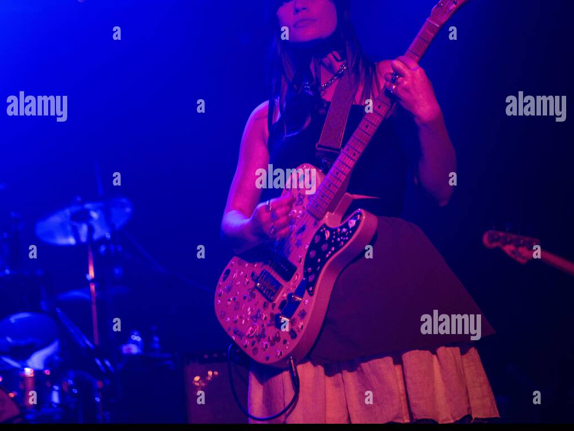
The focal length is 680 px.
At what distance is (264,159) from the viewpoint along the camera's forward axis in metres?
2.96

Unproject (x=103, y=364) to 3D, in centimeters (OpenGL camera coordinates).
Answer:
(-79, -64, -296)

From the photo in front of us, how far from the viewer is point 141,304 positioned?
302 centimetres

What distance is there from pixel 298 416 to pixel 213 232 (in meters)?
0.87

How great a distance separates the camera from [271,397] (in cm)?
276

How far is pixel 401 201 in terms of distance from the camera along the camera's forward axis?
2.81 m

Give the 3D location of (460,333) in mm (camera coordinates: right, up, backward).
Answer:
(690, -469, -2725)

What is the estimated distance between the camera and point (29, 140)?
3083 mm

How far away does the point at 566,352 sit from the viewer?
2.86m

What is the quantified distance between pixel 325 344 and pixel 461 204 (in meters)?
0.84

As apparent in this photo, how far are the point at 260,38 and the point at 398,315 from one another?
1.34 metres

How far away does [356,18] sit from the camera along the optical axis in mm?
2965

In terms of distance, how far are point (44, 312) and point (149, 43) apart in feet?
4.20

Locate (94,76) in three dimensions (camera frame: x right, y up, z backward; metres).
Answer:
(-0.86, 0.62, -3.05)

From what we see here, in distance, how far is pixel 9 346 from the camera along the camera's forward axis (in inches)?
118

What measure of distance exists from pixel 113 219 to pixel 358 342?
1205 mm

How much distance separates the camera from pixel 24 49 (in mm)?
3077

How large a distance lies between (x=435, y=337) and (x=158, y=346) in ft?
3.88
